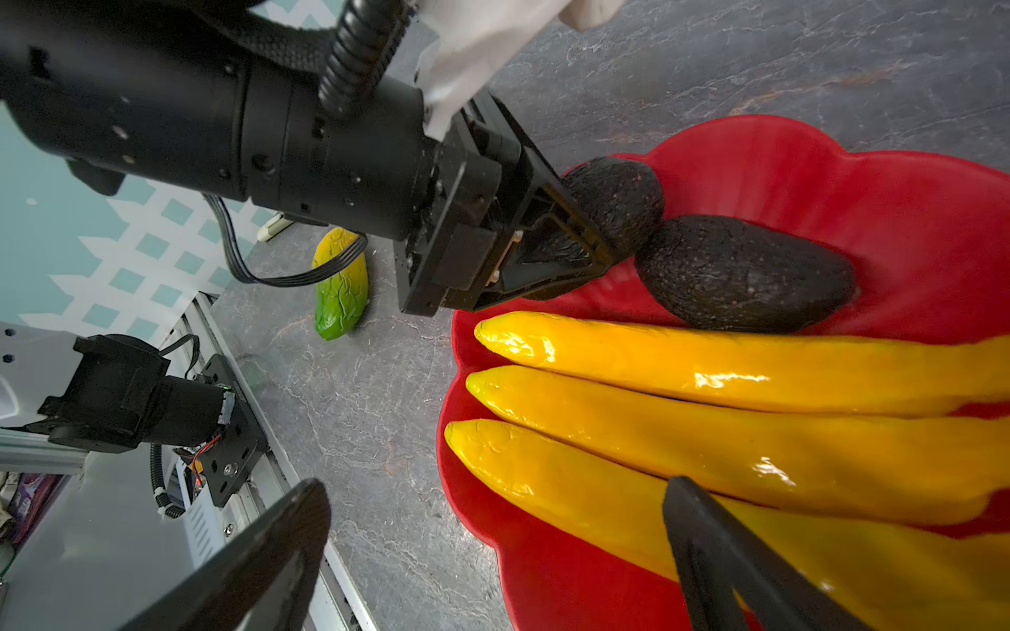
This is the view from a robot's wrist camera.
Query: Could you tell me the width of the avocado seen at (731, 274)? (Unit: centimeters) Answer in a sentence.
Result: To grasp the avocado seen at (731, 274), the gripper must open about 4.7 cm.
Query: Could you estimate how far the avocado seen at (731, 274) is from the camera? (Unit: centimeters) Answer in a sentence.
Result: The estimated depth of the avocado seen at (731, 274) from the camera is 16.2 cm.
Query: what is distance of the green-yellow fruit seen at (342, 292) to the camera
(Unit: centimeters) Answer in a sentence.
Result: From where the picture was taken, the green-yellow fruit seen at (342, 292) is about 33.4 cm away.
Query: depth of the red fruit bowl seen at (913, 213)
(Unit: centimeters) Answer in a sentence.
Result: Relative to the camera, the red fruit bowl seen at (913, 213) sits at a depth of 14.6 cm.
